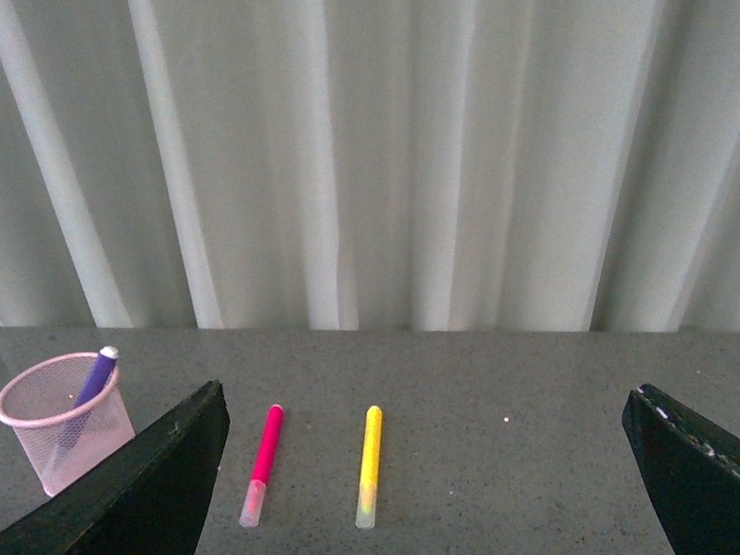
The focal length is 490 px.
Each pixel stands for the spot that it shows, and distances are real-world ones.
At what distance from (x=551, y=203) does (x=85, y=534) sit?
59.5cm

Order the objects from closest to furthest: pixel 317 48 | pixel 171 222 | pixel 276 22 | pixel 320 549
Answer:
pixel 320 549 < pixel 317 48 < pixel 276 22 < pixel 171 222

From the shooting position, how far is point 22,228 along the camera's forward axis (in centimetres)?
63.8

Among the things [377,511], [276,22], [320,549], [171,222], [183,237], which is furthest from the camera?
[171,222]

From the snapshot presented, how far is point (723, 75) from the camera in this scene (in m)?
0.490

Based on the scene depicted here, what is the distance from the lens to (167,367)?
0.588 meters

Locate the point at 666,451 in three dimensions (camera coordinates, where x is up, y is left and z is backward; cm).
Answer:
(-3.1, -5.3, -8.4)

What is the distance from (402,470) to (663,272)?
16.51 inches

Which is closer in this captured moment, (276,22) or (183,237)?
(276,22)

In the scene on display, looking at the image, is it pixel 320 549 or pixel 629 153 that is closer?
pixel 320 549

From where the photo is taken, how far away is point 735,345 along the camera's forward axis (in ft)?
1.980

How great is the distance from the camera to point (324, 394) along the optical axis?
0.538 m

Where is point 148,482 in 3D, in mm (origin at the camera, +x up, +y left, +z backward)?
(-31, 33, -72)

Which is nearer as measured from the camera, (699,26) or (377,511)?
(377,511)

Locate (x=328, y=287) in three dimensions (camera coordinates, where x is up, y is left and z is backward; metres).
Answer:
(-0.013, 0.053, -0.631)

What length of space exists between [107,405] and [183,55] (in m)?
0.343

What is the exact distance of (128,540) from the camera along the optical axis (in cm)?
6.8

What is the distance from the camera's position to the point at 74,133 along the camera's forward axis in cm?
53.8

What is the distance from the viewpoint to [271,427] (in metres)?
0.478

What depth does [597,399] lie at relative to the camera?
522mm

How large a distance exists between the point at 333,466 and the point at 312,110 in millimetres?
360

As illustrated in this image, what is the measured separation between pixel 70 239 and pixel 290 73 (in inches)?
13.31

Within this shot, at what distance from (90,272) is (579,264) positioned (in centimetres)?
61.8
